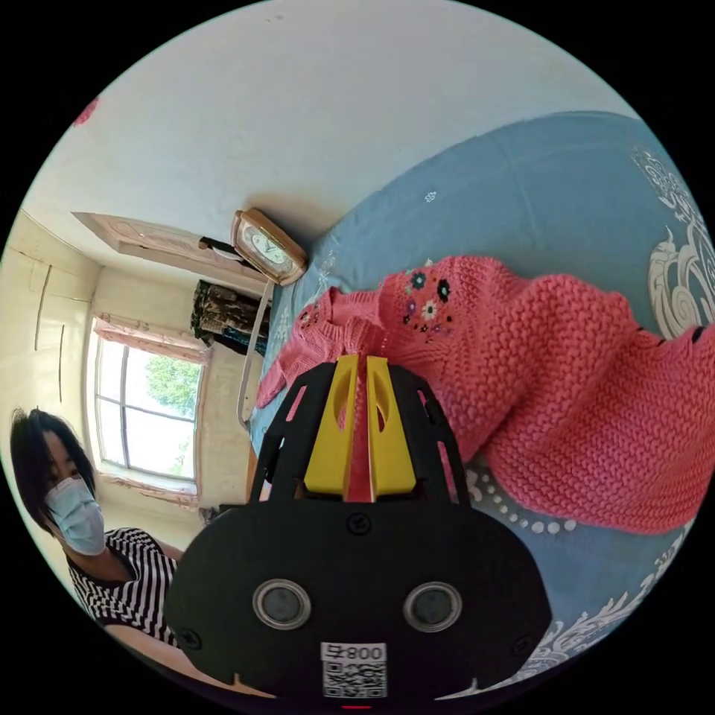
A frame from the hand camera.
The distance between the lens and point <374, 282> is 393 mm.
The segment joining point <335, 190> and point <186, 407> has a length of 3635 mm.
The estimated depth of point <201, 518> from the camera is 2475 mm.
The vector from point <285, 278> to point <374, 282> has a length of 759 mm.
In this image, the depth of point <186, 407> is roughly 2599 mm.
Point <335, 190> is at a depth of 484 mm.
Measured from the camera, point <296, 363> is 592 mm away.
